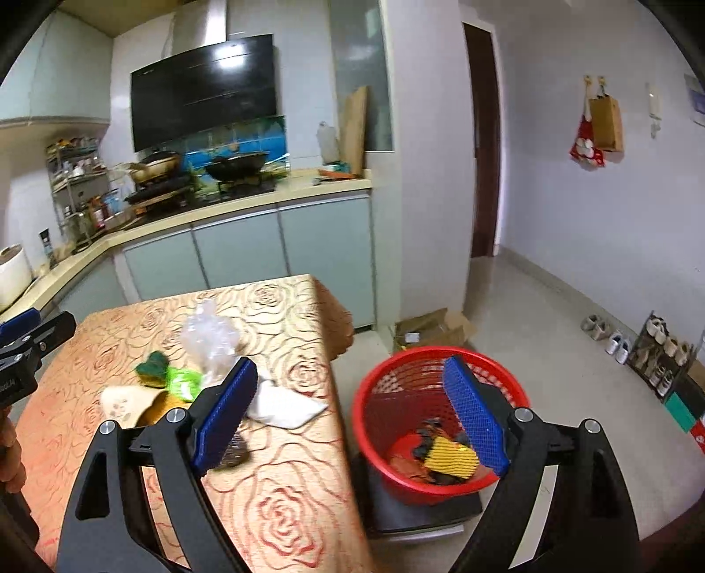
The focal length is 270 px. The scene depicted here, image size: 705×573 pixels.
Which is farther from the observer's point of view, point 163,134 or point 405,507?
point 163,134

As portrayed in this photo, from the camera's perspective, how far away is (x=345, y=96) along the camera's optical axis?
114.3cm

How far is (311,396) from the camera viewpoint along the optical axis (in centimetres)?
29.0

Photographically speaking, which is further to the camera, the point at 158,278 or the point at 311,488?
the point at 158,278

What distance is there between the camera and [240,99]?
1.071 meters

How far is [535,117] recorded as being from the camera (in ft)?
4.293

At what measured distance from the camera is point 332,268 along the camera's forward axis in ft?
3.890

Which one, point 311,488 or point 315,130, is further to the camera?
point 315,130

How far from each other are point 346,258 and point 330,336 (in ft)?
1.911

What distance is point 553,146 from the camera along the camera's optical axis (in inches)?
50.38

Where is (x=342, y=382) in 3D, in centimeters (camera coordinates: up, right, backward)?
(-41.0, -3.4, -115.6)

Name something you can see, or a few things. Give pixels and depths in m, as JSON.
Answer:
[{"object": "flattened cardboard box", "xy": [434, 329], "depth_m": 1.078}, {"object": "red basket", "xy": [379, 397], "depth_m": 0.331}]

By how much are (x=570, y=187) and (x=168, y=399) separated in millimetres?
2130

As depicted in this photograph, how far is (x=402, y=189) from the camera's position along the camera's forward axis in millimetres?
822

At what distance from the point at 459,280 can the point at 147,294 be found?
1373 mm

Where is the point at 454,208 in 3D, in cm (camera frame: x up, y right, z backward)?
(29.2, 37.5, -90.2)

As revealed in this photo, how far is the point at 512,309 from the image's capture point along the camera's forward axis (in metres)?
1.480

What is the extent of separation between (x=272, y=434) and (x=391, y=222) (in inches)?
33.25
